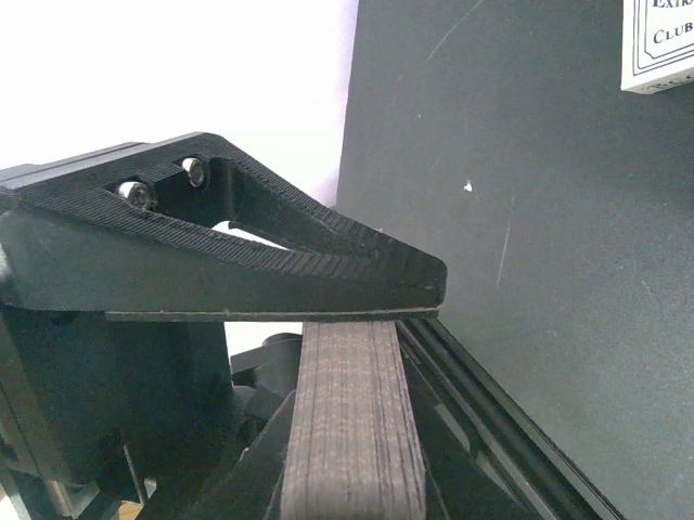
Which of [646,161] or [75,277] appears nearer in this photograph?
[75,277]

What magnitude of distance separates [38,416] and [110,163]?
0.193 feet

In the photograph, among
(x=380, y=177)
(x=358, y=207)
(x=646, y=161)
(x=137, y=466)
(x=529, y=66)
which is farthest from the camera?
(x=358, y=207)

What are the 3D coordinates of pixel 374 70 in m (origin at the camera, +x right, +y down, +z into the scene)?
(0.032, -0.190, 0.422)

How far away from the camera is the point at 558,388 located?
23.4 centimetres

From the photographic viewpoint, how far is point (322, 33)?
1.688ft

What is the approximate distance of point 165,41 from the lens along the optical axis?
1.515 feet

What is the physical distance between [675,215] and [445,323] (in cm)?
18.5

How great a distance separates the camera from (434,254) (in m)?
0.344

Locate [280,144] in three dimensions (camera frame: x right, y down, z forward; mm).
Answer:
(-82, -155, 561)

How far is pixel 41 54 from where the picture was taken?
0.430m

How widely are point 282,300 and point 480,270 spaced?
236 millimetres

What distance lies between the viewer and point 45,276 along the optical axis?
8.0 cm

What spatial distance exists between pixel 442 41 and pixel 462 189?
0.113 meters

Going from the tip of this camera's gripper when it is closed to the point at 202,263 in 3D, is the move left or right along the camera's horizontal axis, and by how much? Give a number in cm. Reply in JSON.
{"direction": "left", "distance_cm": 2.9}

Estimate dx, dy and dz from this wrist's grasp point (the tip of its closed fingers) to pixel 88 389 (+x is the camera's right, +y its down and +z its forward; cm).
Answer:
(-6.2, -0.4, 0.2)

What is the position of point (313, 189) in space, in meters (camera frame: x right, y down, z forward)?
(-0.041, -0.104, 0.609)

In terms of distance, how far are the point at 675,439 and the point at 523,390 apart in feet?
0.283

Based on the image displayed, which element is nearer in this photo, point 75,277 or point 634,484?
point 75,277

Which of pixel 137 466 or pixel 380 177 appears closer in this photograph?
pixel 137 466

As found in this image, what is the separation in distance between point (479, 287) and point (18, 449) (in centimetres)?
25.9

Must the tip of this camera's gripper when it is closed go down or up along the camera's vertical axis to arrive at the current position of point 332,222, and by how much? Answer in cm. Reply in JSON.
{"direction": "up", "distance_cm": 4.2}

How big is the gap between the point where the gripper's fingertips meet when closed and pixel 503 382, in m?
0.213

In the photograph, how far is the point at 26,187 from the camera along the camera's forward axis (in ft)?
0.255

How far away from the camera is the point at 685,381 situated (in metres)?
0.174

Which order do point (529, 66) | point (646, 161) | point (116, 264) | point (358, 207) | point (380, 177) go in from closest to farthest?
point (116, 264) < point (646, 161) < point (529, 66) < point (380, 177) < point (358, 207)

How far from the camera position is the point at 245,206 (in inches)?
4.56
